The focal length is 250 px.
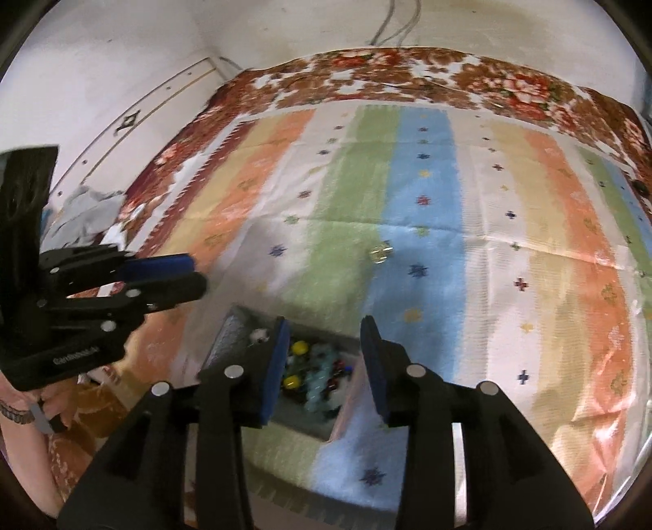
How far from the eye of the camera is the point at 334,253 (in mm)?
326

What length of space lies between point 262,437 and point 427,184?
1.337 ft

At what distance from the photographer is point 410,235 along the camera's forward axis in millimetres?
314

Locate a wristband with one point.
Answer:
[16,412]

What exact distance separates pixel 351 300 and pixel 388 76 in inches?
30.07

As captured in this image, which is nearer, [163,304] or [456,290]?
[163,304]

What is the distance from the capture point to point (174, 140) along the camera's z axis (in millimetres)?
740

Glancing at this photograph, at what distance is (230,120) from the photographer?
0.698 meters

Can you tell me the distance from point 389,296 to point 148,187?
0.726 metres

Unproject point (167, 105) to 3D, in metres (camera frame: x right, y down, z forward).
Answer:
(-0.667, -0.668, 0.738)

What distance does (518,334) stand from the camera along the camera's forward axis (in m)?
0.209

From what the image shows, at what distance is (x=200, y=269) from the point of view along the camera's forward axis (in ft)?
1.170

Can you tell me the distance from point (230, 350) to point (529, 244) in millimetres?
403

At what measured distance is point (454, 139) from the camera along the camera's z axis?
410 mm

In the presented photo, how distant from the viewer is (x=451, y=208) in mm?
321

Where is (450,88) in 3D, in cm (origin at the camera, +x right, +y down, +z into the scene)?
(38.2, -53.5, 55.5)

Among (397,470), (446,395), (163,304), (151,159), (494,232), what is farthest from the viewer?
(151,159)

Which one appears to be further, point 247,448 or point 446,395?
point 247,448
